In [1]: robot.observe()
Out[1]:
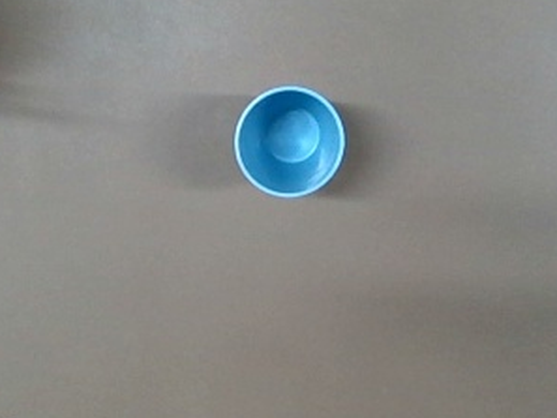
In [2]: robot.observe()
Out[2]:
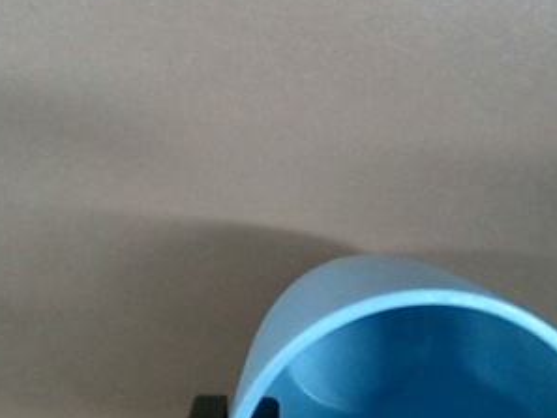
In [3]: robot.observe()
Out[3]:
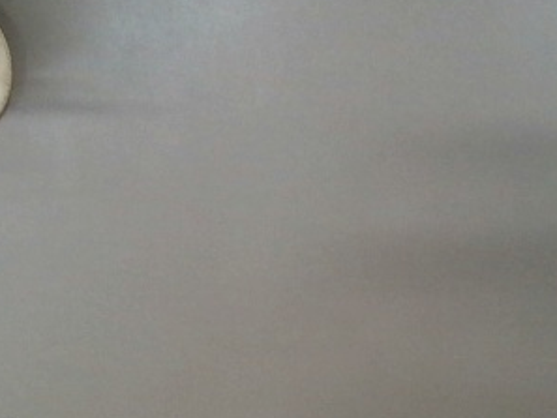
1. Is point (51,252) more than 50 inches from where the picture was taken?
Nope
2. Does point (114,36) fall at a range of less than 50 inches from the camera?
Yep
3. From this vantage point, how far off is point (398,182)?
23.9 inches, roughly.
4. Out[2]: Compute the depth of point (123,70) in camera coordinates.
That's 8.6 inches.
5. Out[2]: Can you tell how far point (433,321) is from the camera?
Roughly 8.9 inches.
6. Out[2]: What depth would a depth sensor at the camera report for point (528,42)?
Estimated at 8.6 inches.
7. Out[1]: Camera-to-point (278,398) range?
The depth is 26.1 inches.
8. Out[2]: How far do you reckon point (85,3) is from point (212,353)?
Estimated: 4.6 inches.
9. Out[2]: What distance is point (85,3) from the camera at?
Around 8.4 inches.
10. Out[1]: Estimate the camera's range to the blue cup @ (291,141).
Estimated at 24.5 inches.
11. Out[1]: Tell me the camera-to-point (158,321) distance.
25.8 inches, roughly.
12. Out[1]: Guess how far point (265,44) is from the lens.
Depth: 24.1 inches.
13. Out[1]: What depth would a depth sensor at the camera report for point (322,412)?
I'd say 26.1 inches.
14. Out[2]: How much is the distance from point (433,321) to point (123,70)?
Around 4.8 inches, point to point.
